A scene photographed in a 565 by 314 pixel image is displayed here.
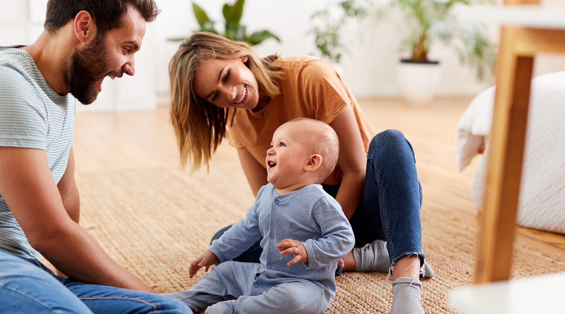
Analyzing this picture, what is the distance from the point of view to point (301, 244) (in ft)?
3.68

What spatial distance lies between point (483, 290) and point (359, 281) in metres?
0.85

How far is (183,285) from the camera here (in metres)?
1.44

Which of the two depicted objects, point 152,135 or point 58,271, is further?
point 152,135

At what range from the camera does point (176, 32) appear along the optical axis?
4632mm

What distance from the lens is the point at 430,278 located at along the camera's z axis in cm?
147

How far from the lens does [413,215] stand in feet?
4.08

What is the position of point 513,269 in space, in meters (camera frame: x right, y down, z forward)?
(0.62, 0.30, 1.52)

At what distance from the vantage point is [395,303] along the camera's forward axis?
118cm

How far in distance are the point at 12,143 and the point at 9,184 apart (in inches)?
2.5

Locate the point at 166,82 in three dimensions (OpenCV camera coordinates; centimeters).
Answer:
(-97, -61, 475)

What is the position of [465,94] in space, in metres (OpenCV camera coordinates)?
(1.82, -0.62, 5.64)

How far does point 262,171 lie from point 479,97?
1035mm

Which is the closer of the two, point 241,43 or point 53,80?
point 53,80

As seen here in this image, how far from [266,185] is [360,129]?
347 mm

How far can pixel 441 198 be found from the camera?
2.28 meters

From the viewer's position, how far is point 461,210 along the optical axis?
6.94 ft

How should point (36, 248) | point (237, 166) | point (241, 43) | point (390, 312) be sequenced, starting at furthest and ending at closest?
point (237, 166) > point (241, 43) > point (390, 312) > point (36, 248)

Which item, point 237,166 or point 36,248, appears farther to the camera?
point 237,166

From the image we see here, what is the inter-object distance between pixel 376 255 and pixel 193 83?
2.15 feet

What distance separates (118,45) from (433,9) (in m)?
4.37

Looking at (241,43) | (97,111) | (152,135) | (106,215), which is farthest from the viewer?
(97,111)

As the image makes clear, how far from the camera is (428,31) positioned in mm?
4864
